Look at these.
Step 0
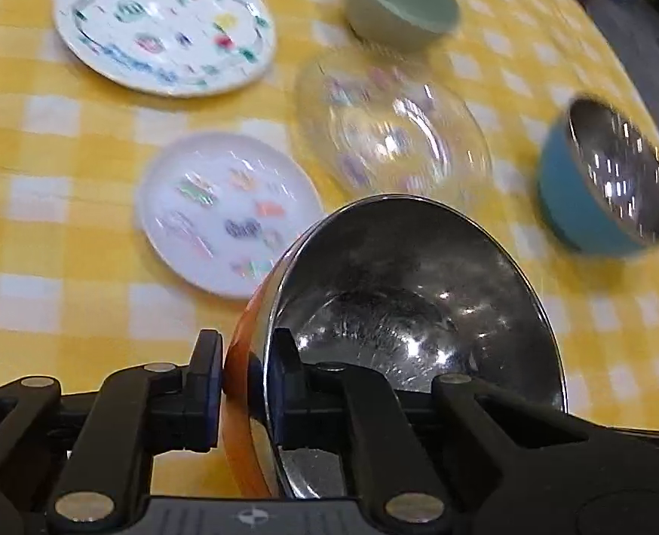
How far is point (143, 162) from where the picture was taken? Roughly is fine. around 28 centimeters
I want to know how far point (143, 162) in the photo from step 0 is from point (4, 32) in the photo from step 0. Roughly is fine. around 13 centimeters
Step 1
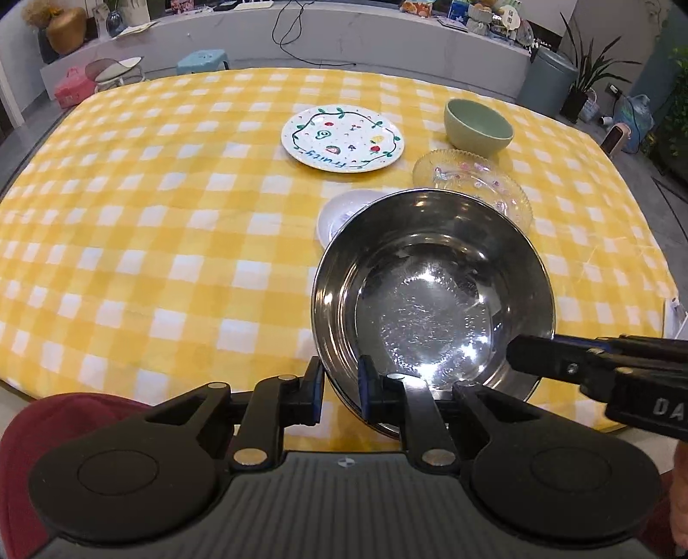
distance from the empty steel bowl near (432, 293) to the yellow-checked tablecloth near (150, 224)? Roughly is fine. around 28 centimeters
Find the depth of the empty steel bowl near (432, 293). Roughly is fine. around 18 centimeters
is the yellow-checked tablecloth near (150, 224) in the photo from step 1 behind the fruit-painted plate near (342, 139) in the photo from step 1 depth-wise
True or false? false
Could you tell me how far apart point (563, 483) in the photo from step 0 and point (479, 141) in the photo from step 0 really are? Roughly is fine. around 37 centimeters
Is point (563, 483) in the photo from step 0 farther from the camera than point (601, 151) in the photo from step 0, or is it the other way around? point (601, 151) in the photo from step 0
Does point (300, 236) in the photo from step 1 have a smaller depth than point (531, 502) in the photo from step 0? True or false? false
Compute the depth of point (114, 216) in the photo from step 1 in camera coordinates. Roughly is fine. around 28 centimeters
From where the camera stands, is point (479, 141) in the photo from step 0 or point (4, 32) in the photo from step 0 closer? point (4, 32) in the photo from step 0
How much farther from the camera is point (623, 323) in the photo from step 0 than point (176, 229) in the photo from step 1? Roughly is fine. 11 centimeters
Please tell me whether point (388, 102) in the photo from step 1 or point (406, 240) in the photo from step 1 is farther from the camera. point (388, 102) in the photo from step 1
